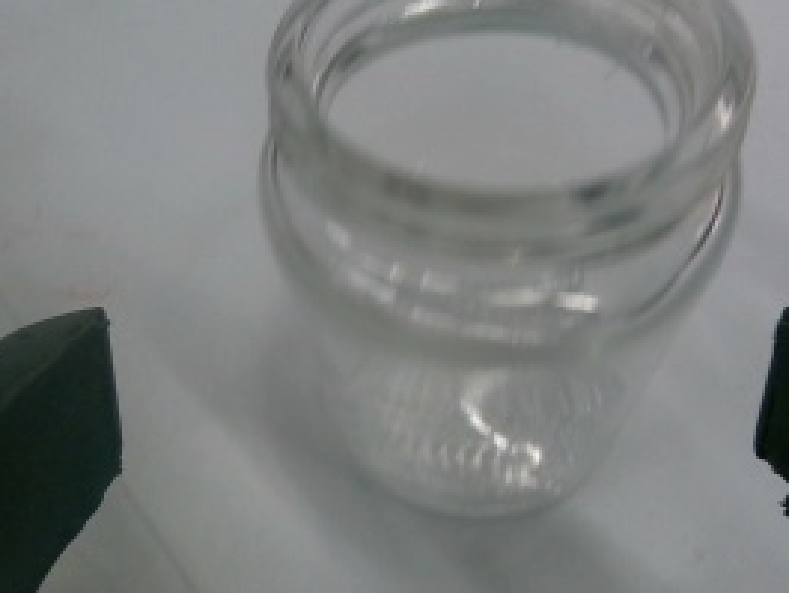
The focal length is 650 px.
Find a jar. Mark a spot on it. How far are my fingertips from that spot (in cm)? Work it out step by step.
Where the fingertips would meet: at (427, 341), depth: about 11.2 cm
Jar: at (501, 251), depth: about 19.0 cm
Ahead = object depth - fingertip depth = 19.0 - 11.2 = 7.8 cm
Right of the fingertips: about 2.8 cm
Down from the fingertips: about -2.1 cm
Straight-line distance = sqrt(ahead^2 + right^2 + down^2) = sqrt(7.8^2 + 2.8^2 + (-2.1)^2) = 8.5 cm
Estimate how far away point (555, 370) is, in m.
0.167
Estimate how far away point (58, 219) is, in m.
0.212
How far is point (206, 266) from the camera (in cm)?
19.6
